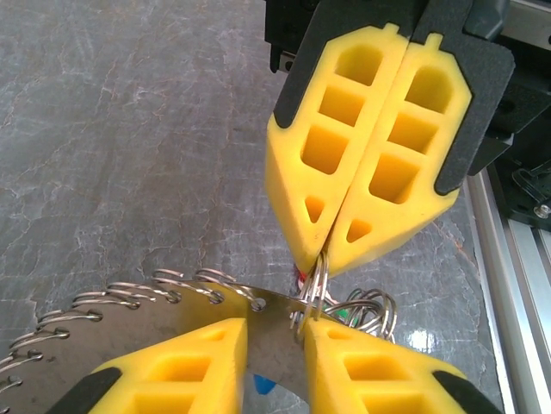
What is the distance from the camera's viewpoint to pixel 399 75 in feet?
0.278

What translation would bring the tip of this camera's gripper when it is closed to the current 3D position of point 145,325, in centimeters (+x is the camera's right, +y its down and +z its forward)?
(-3.7, -0.2, 0.1)

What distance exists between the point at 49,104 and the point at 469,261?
14.93 inches

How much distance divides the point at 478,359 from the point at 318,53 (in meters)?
0.229

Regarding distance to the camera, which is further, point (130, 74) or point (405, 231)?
point (130, 74)

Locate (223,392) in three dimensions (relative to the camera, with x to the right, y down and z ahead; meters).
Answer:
(-0.009, 0.033, 0.061)

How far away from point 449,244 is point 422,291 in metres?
0.061

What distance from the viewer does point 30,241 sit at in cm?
21.0

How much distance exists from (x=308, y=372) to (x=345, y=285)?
0.156 metres

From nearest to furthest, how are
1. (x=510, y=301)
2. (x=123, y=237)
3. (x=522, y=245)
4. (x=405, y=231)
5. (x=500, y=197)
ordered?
(x=405, y=231) < (x=123, y=237) < (x=510, y=301) < (x=522, y=245) < (x=500, y=197)

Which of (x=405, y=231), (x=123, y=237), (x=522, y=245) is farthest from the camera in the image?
(x=522, y=245)

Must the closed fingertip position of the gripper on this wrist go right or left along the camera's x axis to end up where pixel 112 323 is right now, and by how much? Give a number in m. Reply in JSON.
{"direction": "left", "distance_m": 0.046}

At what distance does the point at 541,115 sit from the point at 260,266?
0.317 m

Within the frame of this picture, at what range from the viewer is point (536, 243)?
30.6 centimetres

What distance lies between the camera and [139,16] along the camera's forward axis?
16.78 inches

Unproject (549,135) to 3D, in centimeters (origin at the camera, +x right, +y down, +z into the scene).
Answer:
(27.0, -7.0, 32.5)

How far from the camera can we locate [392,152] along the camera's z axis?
83 millimetres

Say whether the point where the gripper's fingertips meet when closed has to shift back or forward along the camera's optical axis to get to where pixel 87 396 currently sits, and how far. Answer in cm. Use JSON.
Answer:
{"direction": "back", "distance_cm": 3.7}

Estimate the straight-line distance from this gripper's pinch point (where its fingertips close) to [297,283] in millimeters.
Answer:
138

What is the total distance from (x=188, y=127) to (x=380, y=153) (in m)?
0.255

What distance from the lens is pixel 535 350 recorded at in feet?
0.769

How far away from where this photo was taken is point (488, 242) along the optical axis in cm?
29.5

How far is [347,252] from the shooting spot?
83mm

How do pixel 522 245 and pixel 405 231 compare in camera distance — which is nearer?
pixel 405 231

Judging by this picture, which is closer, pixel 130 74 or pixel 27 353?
pixel 27 353

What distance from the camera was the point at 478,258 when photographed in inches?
10.98

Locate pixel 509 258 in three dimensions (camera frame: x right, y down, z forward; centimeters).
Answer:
(20.4, 4.3, 28.7)
